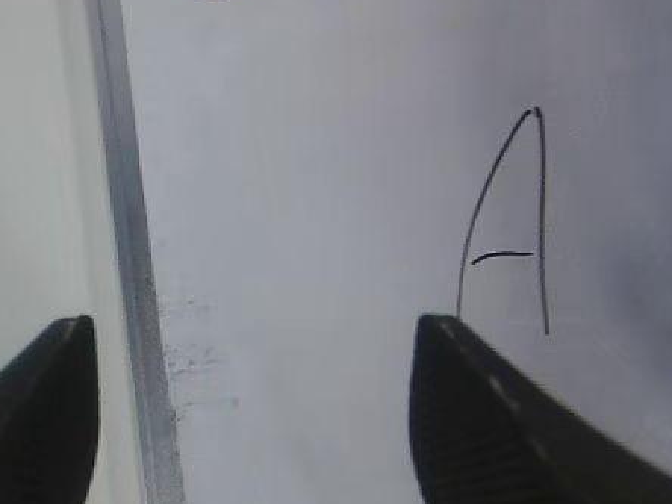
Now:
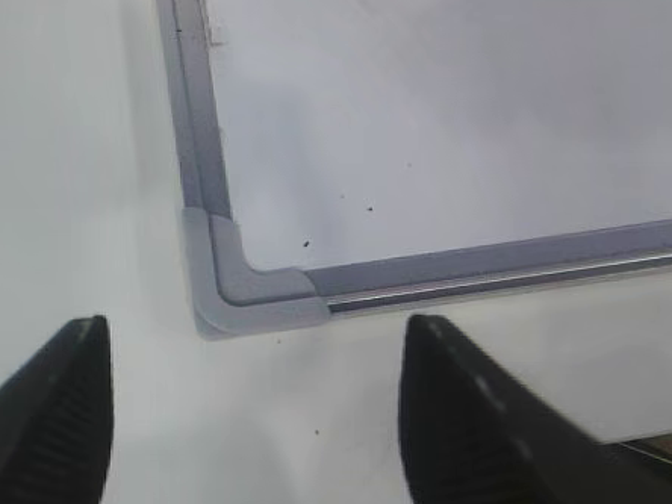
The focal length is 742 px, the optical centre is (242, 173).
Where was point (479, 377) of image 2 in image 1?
on the gripper
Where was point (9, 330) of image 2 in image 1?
out of view
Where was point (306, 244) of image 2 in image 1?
out of view
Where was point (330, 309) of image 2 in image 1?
out of view
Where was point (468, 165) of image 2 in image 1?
out of view
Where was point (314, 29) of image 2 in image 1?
[272, 502]
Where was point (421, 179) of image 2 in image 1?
out of view
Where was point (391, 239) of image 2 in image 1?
out of view
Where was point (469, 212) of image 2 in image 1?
out of view
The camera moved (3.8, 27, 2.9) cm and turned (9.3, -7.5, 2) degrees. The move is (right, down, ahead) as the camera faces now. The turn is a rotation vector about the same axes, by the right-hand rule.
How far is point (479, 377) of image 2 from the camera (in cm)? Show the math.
Match in image 1: it moves with the camera, so can't triangulate
Depth by eye ≈ 9.5 cm
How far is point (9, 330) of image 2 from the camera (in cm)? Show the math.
Match in image 1: out of view, so can't triangulate
Depth by eye ≈ 26.7 cm
